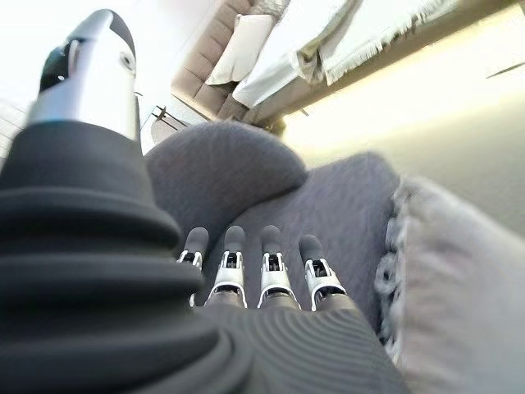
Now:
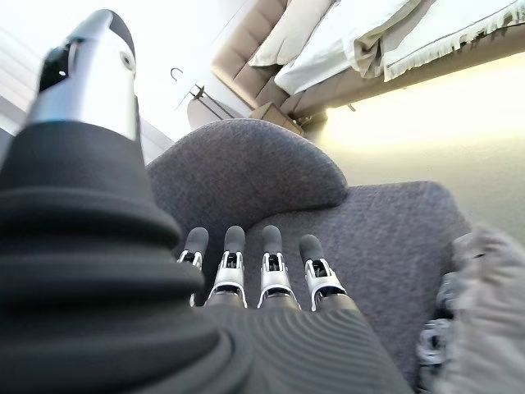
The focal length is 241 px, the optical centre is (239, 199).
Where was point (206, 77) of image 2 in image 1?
[167, 99]
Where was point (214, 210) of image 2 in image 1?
[191, 212]
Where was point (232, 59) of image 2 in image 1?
[190, 80]
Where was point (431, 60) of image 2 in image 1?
[361, 62]
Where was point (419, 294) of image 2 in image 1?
[372, 238]
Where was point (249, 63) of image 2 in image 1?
[207, 82]
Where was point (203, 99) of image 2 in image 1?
[165, 119]
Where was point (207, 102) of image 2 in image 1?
[171, 121]
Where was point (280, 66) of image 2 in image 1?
[236, 82]
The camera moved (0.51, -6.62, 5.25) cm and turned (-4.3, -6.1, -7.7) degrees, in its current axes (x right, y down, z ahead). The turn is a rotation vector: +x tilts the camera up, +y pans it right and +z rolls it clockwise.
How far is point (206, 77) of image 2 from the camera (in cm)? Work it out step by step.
Same point in image 1: (167, 99)
Lens distortion: small
Corrected for the turn = (167, 99) rotated by (4.3, 6.1, 7.7) degrees = (207, 72)
Disparity in y = 72 - 77 = -5 px, too small to triangulate
Depth: about 176.1 cm
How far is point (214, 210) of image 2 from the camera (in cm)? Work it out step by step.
Same point in image 1: (191, 212)
Lens distortion: small
Corrected for the turn = (191, 212) rotated by (4.3, 6.1, 7.7) degrees = (217, 189)
Disparity in y = 189 - 210 = -21 px
Pixels from centre = 189 - 199 = -10 px
Depth = (focal length * move down - pixels from centre * move ahead) / disparity = (241 * (-6.62) - (-10) * 5.25) / (-21) = (-1595.42 - (-52.5)) / (-21) = -1542.92 / (-21) = 73.5 cm
